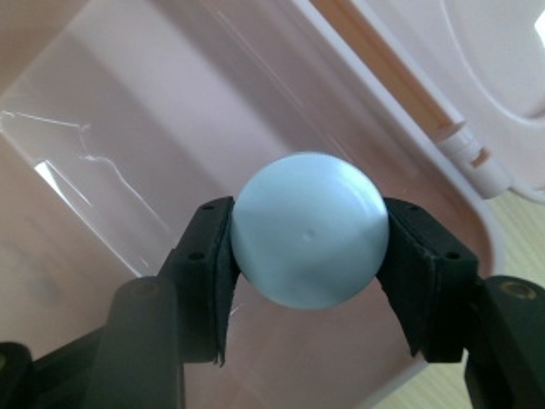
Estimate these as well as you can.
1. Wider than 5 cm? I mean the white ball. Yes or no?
No.
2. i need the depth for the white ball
About 8.8 cm.
